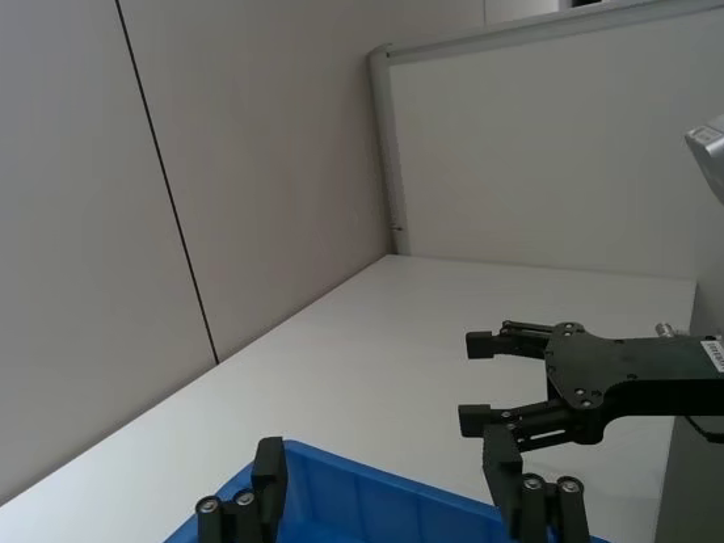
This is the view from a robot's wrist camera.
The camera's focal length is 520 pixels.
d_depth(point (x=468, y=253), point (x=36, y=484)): 37.8 cm
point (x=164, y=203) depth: 57.1 cm
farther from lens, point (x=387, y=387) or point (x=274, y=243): point (x=274, y=243)
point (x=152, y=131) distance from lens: 55.4 cm
